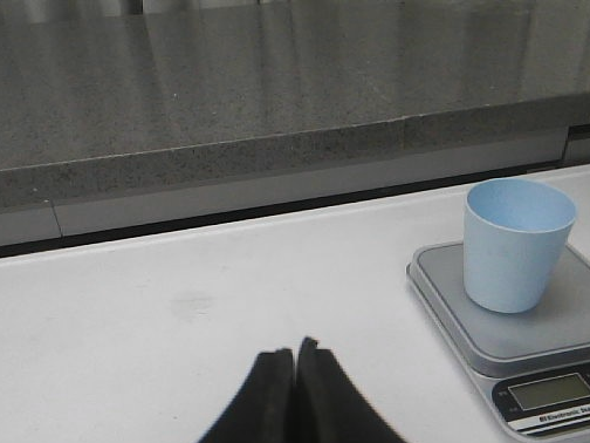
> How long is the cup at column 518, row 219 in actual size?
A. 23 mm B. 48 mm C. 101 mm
C. 101 mm
